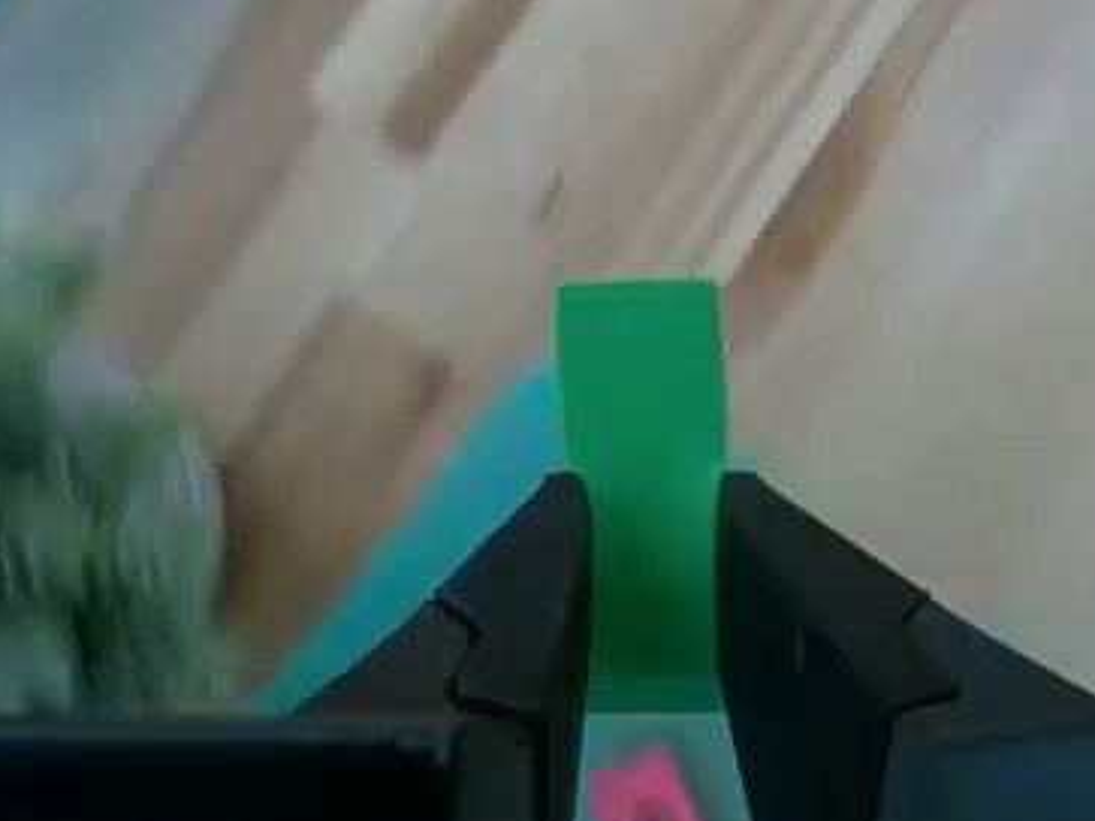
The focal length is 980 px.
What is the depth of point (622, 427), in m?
0.105
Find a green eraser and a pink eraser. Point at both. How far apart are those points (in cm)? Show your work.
Green eraser: at (641, 342), depth ≈ 10.7 cm
Pink eraser: at (641, 798), depth ≈ 22.7 cm
Gap across the image ≈ 10.5 cm
Depth gap = 22.7 − 10.7 = 12.0 cm
Total distance = √(gap across the image² + depth gap²) = √(10.5² + 12.0²) = 15.9 cm
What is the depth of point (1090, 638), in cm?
22.0
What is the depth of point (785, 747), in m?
0.077
